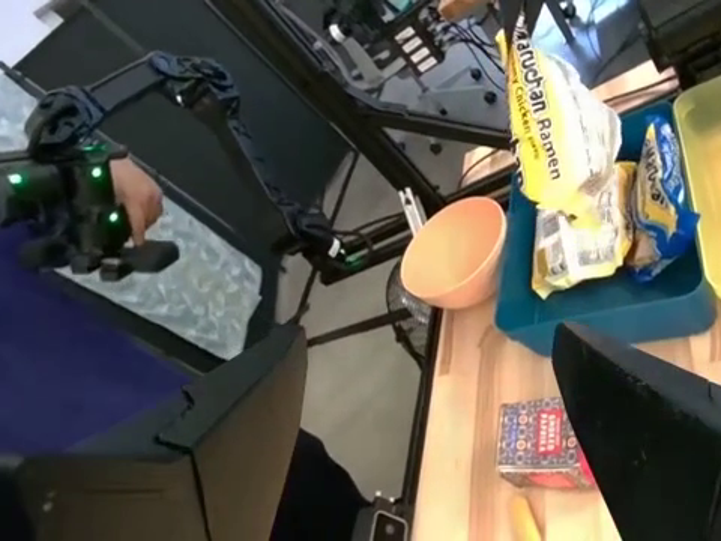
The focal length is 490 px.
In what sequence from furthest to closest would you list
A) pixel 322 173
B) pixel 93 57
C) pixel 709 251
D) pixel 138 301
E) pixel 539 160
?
pixel 322 173 > pixel 93 57 > pixel 138 301 > pixel 709 251 > pixel 539 160

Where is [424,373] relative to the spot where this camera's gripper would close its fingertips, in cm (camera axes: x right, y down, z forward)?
(6.1, 10.8, 48.7)

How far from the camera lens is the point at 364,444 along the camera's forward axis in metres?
1.806

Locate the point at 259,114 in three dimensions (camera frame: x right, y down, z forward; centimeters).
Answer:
(-63.9, -99.0, 314.8)

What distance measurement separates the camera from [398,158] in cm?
64.4

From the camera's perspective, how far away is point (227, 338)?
2.501 meters

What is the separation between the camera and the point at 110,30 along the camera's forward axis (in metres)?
2.717

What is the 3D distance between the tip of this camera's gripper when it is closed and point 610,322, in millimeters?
350

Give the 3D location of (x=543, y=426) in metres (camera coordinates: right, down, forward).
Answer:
(0.152, 0.129, 0.396)

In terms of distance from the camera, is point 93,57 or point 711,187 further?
point 93,57

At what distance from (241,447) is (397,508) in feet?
1.523

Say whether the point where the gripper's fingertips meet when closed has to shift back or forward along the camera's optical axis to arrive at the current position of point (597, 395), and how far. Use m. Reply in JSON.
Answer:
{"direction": "back", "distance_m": 0.019}

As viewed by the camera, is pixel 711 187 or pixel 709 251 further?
pixel 711 187

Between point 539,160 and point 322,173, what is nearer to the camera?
point 539,160

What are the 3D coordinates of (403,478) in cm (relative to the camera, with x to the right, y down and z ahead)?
(4.7, 22.3, 52.2)

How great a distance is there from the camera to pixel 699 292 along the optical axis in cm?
35.0

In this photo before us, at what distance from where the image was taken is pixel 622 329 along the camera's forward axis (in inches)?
15.88

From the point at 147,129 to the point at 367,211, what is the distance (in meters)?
1.330

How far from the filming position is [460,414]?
0.519 metres

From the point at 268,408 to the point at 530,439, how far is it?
0.372 m

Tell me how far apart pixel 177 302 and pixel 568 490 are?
7.387 feet

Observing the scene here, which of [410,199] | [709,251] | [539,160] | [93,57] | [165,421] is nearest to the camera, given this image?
[165,421]

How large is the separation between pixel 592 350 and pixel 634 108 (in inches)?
25.15

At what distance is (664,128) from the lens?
0.436m

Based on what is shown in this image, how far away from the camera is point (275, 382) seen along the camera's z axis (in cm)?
8.4

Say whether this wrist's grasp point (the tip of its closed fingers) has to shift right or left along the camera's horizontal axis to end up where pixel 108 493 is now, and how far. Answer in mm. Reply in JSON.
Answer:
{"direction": "left", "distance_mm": 41}

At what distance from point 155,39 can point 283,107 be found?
0.808 meters
